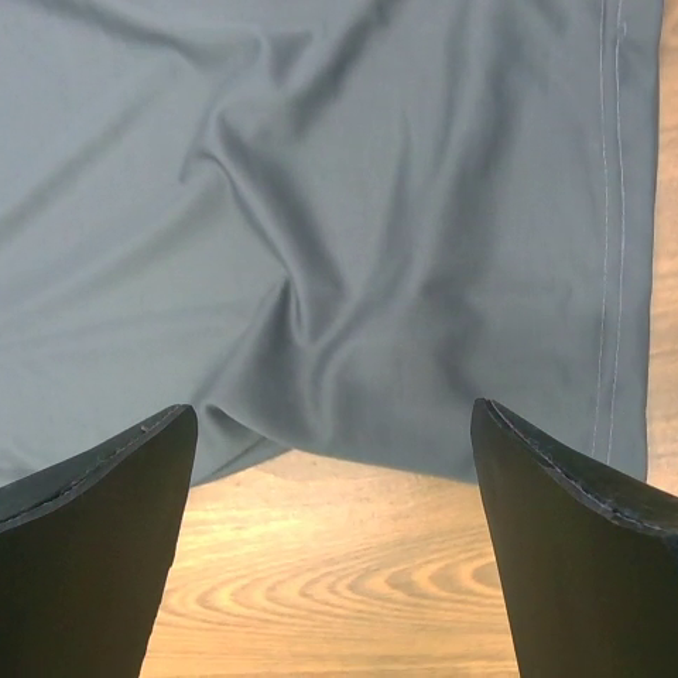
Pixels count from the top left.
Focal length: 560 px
How much approach distance remains between the fingertips and the cloth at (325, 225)? Reply in plain English.
Answer: The cloth lies ahead of the gripper tips, along the gripper axis, by 12.7 centimetres.
How far to the left or right of where the gripper is pointing is the cloth? Reply in plain English.
Answer: The arm's lateral step to align the jaws with the cloth is 0.6 centimetres left.
